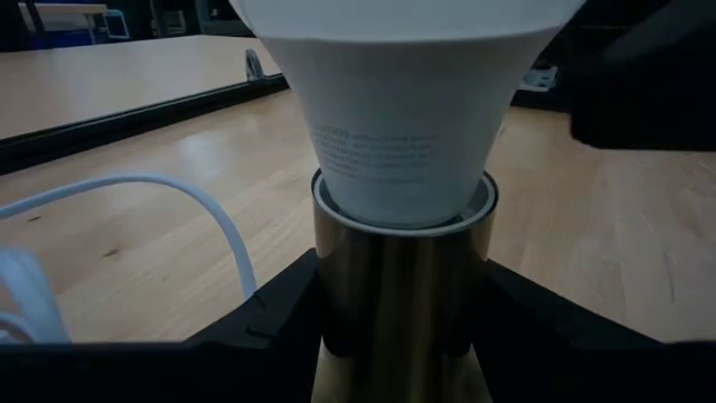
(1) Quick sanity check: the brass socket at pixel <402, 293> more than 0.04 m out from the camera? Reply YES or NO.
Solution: YES
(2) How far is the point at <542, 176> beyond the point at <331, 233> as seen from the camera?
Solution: Something like 0.177 m.
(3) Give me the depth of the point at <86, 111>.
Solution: 0.370 m or so.
